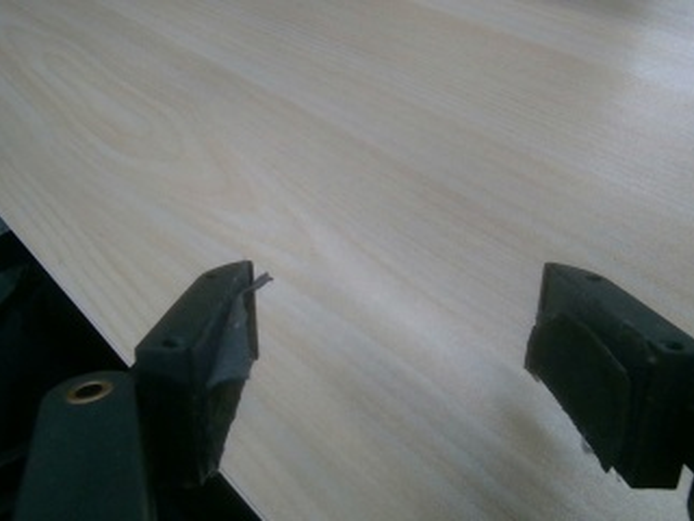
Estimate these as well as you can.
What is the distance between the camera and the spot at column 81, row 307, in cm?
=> 15.8 cm.
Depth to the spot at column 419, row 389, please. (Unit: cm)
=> 12.5 cm.
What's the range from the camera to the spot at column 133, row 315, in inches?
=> 6.0 in.
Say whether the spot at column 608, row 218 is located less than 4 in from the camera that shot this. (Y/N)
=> N.
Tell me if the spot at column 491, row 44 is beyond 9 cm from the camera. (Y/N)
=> Y.
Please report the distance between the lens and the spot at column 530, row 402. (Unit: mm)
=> 119 mm.
